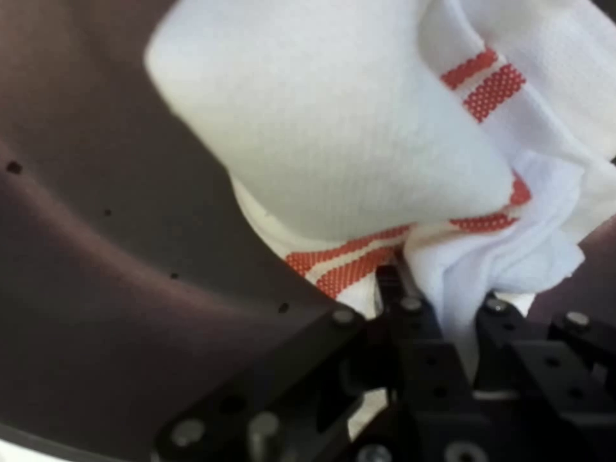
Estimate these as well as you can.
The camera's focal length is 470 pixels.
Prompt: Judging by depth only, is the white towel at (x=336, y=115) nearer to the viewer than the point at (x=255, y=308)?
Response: yep

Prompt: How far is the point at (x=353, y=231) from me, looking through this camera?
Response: 14.4cm

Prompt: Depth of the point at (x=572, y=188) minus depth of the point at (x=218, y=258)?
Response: -5.5cm

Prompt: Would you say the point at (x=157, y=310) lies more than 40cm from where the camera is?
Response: nope

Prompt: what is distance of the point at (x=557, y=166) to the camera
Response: 13.3cm

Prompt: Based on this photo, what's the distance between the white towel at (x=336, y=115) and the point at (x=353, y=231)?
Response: 3.9cm

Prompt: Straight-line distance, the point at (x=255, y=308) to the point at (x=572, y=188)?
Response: 12.9cm

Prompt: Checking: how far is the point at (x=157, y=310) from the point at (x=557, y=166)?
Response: 15.2cm

